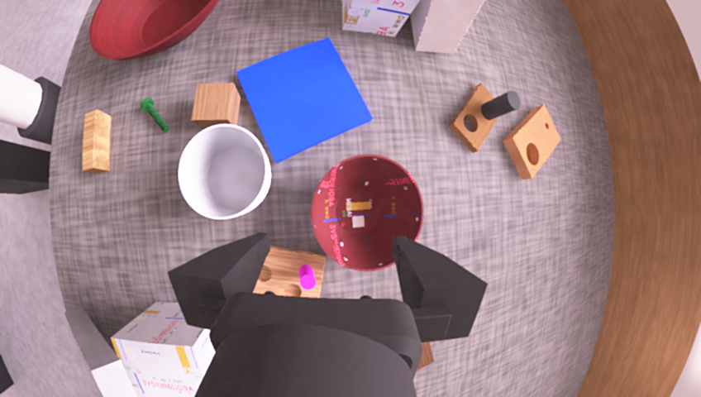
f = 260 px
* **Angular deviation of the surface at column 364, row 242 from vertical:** 48°
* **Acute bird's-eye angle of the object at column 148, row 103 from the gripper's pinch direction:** 43°
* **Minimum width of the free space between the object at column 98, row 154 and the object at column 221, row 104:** 12.4 centimeters
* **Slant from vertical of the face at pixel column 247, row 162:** 90°
